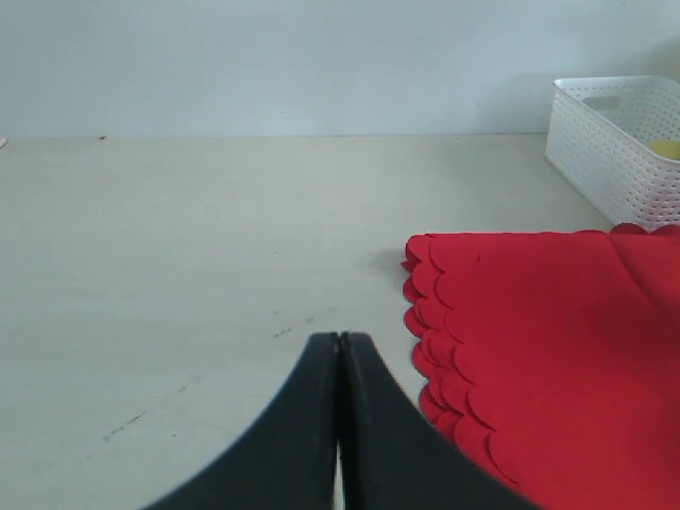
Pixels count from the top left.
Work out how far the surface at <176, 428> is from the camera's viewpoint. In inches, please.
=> 12.9 inches
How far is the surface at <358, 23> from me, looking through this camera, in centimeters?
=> 60.6 centimeters
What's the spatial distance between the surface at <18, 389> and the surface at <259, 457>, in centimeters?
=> 35.4 centimeters
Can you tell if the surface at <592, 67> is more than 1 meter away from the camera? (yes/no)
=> No
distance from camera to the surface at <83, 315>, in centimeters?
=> 40.9 centimeters
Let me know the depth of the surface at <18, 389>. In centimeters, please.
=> 35.1 centimeters
